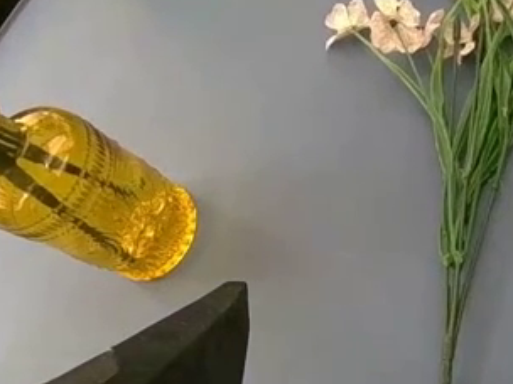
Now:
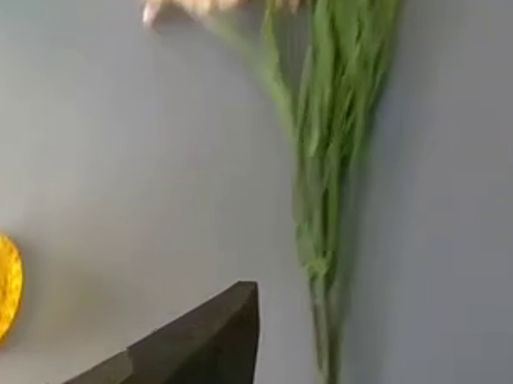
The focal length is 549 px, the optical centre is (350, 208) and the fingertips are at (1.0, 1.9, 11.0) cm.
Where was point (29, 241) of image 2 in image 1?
[205, 198]
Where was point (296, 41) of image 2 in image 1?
[458, 91]
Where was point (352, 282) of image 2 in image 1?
[478, 269]
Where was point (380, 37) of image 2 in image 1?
out of view
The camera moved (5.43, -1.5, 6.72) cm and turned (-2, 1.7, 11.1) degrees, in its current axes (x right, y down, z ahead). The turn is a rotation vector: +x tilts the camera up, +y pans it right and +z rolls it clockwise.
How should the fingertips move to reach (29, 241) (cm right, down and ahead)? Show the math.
Match in image 1: (205, 198)
Lens distortion: small
Corrected for the turn = (205, 198) rotated by (2, -1.7, -11.1) degrees = (186, 209)
Shift in x = 186 - 29 = 157 px
Pixels from centre = 186 - 350 = -164 px
Depth = (focal length * move right - pixels from centre * move ahead) / shift = (549 * 5.43 - (-164) * 6.72) / 157 = (2981.07 - (-1102.08)) / 157 = 4083.15 / 157 = 26.0 cm
Right of the camera ~ -15.4 cm
Down from the camera ~ 1.6 cm
Offset = (right, down, depth) - fingertips = (-15.4, 1.6, 26.0) - (1.0, 1.9, 11.0) = (-16.4, -0.3, 15.0) cm
Between the fingers? no
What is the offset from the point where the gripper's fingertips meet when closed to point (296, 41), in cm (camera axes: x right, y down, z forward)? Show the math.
Match in image 1: (458, 91)
Lens distortion: small
Corrected for the turn = (458, 91) rotated by (2, -1.7, -11.1) degrees = (416, 54)
Shift in x = 416 - 296 = 120 px
Pixels from centre = 416 - 350 = 66 px
Depth = (focal length * move right - pixels from centre * move ahead) / shift = (549 * 5.43 - 66 * 6.72) / 120 = (2981.07 - 443.52) / 120 = 2537.55 / 120 = 21.1 cm
Right of the camera = (x - centre x) * depth / focal length = (296 - 350) * 21.1 / 549 = -2.1 cm
Down from the camera = (y - centre y) * depth / focal length = (41 - 208) * 21.1 / 549 = -6.4 cm
Offset = (right, down, depth) - fingertips = (-2.1, -6.4, 21.1) - (1.0, 1.9, 11.0) = (-3.1, -8.3, 10.1) cm
Between the fingers? no
